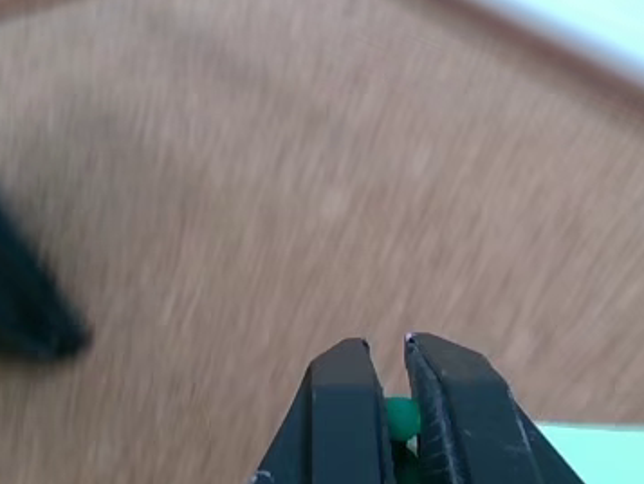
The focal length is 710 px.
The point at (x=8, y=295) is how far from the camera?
12.3 cm
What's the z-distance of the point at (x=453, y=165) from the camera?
17.3 cm
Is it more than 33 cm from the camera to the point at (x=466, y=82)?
no
